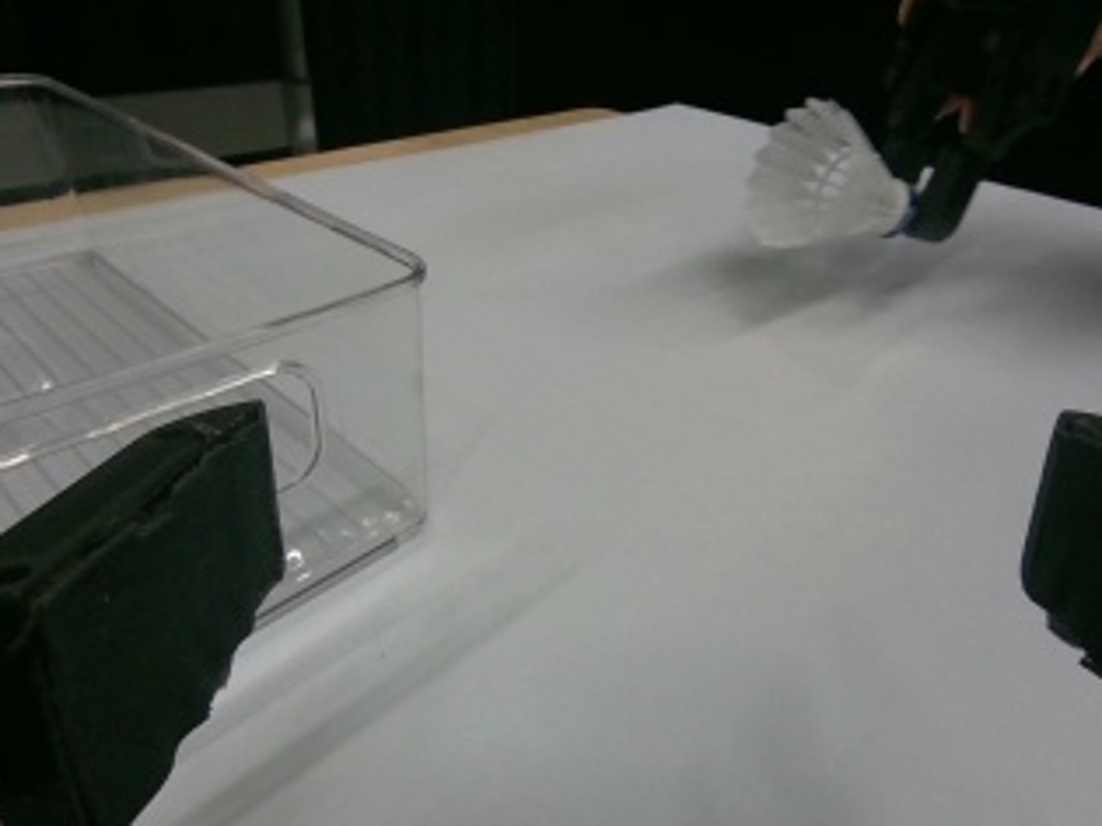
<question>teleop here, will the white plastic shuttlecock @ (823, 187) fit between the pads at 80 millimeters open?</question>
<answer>Yes.</answer>
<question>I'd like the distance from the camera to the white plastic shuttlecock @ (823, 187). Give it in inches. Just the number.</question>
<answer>13</answer>
